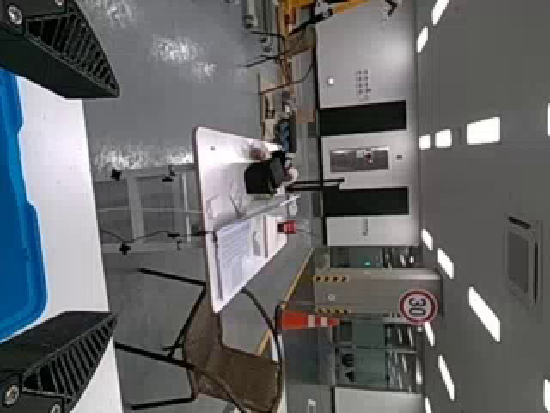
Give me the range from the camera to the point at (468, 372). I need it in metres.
5.95 metres
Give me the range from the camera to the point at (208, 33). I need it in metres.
3.10 metres
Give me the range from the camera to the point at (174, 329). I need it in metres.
2.33 metres
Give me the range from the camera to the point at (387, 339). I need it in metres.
9.59 metres
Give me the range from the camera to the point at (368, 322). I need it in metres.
9.73 metres
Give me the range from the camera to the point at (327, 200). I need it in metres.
9.56 metres
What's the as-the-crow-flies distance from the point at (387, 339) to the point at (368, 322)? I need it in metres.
0.61 metres
